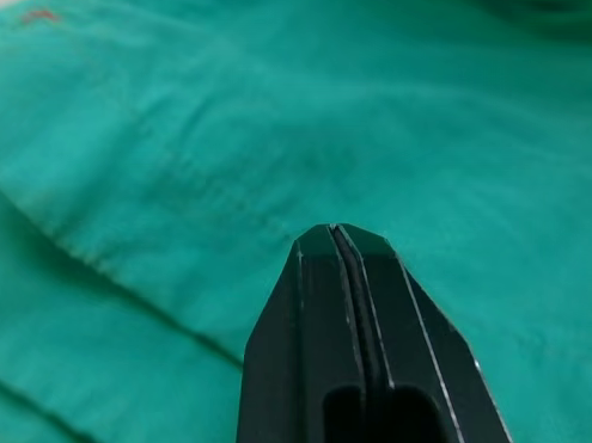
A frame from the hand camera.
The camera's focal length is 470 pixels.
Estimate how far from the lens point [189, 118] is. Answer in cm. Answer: About 9.7 centimetres
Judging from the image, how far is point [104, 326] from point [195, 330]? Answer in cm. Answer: About 1.6 centimetres
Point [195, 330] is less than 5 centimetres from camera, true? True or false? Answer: False
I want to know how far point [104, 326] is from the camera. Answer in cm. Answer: About 8.4 centimetres
